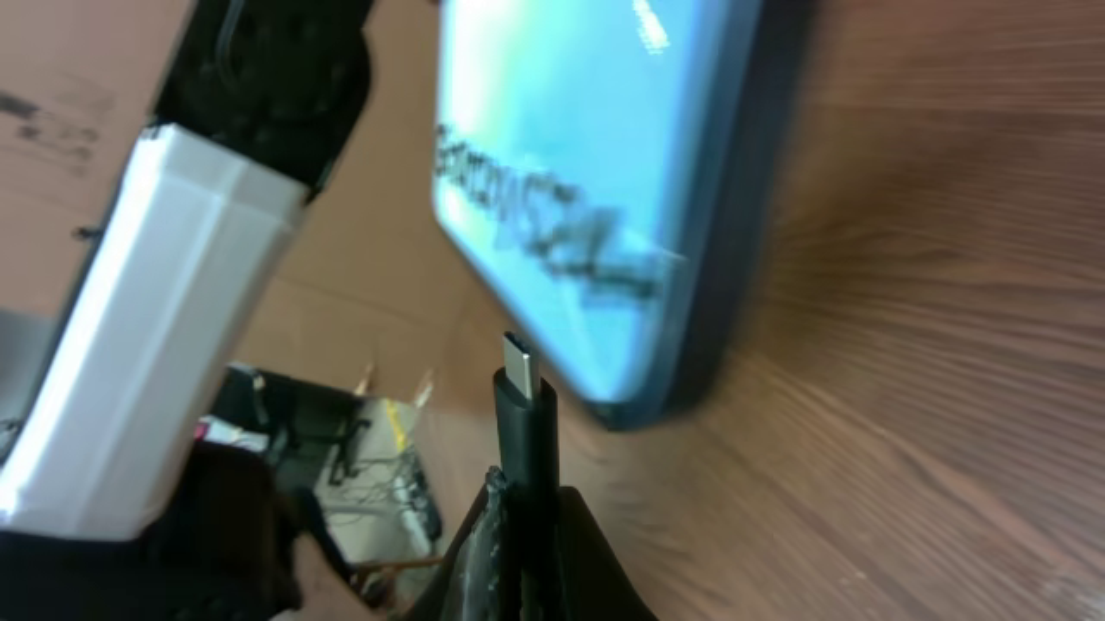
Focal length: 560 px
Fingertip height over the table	32 centimeters
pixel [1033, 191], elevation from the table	0 centimeters
